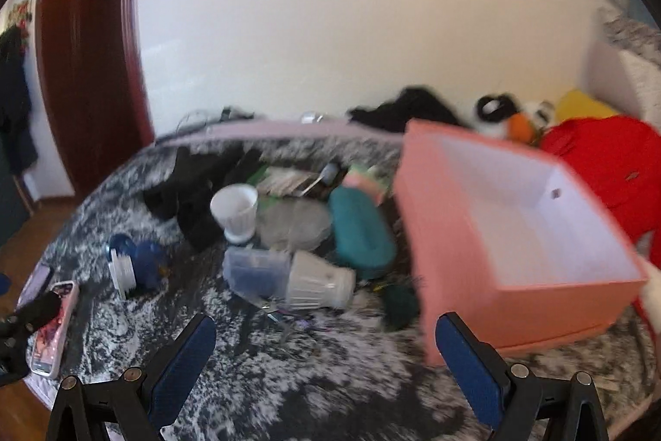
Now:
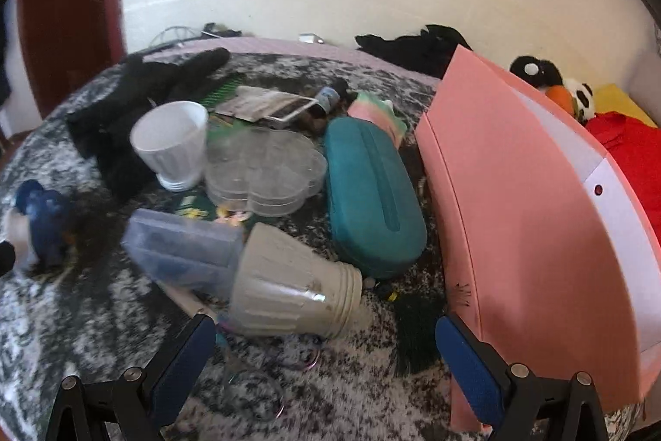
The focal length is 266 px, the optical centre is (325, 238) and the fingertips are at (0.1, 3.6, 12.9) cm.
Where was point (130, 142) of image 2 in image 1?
[210, 211]
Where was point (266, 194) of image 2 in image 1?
[297, 239]
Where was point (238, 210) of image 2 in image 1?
[282, 249]
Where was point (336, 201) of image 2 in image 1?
[338, 238]
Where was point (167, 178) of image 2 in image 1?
[233, 234]
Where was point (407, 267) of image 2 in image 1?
[387, 272]
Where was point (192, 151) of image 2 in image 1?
[251, 216]
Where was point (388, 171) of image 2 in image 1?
[370, 216]
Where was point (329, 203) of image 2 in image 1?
[335, 241]
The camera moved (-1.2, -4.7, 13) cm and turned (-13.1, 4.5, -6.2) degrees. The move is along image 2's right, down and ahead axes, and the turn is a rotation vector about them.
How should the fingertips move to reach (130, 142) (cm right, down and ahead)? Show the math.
Match in image 1: (210, 211)
Lens distortion: too large to triangulate
Depth by eye ≈ 17.6 cm
Right of the camera ≈ -17.1 cm
Down from the camera ≈ -8.4 cm
From the fingertips = (right, down, depth) - fingertips = (-17.1, -8.4, 17.6) - (0.1, 3.6, 12.9) = (-17.2, -12.0, 4.7) cm
Between the fingers? no
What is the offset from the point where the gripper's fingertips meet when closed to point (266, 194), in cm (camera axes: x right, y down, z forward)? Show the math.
Match in image 1: (297, 239)
Lens distortion: small
With the camera's turn undone = (297, 239) rotated by (13.1, -4.5, 6.2) degrees = (278, 173)
Disparity in y = 173 - 194 = -21 px
Pixels from centre = 173 - 238 = -65 px
Depth = (focal length · move down - pixels from centre · move ahead) / disparity = (266 · (-4.7) - (-65) · 13) / (-21) = (-1250.2 - (-845)) / (-21) = -405.2 / (-21) = 19.3 cm
Right of the camera ≈ -4.4 cm
Down from the camera ≈ -3.3 cm
From the fingertips = (right, down, depth) - fingertips = (-4.4, -3.3, 19.3) - (0.1, 3.6, 12.9) = (-4.5, -6.9, 6.4) cm
Between the fingers? no
